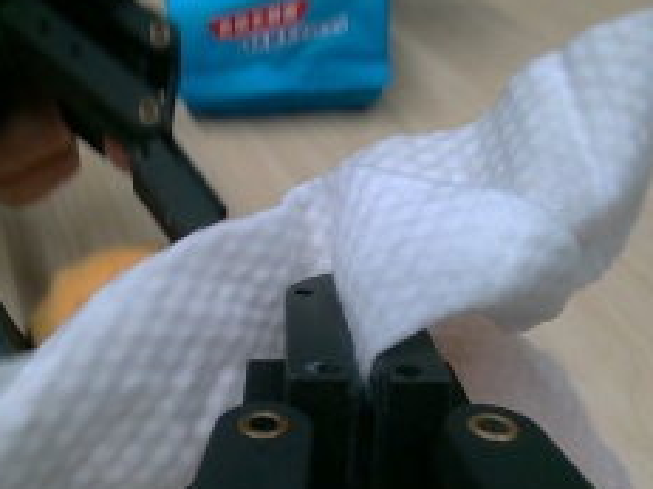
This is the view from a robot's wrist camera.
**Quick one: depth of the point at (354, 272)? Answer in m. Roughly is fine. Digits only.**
0.10

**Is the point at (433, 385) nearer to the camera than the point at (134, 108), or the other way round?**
point at (433, 385)

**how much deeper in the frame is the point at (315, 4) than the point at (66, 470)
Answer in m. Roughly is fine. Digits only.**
0.21

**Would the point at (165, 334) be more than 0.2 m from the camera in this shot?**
No

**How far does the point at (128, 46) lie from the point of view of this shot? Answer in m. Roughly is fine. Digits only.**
0.15

